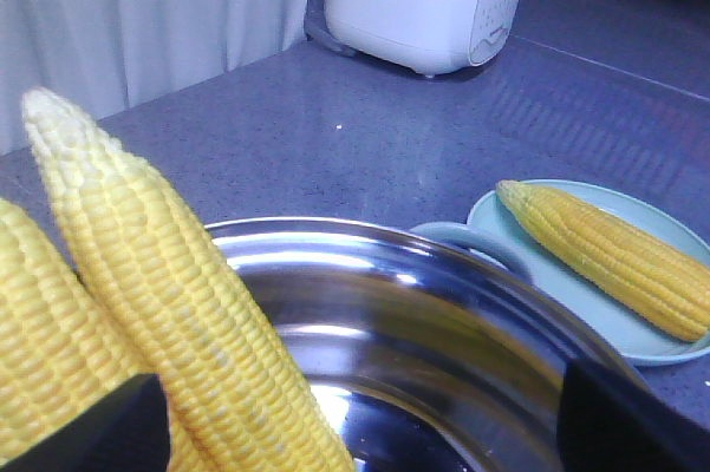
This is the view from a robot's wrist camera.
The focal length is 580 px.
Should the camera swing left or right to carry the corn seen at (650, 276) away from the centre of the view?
left
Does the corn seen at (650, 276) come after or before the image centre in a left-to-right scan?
after
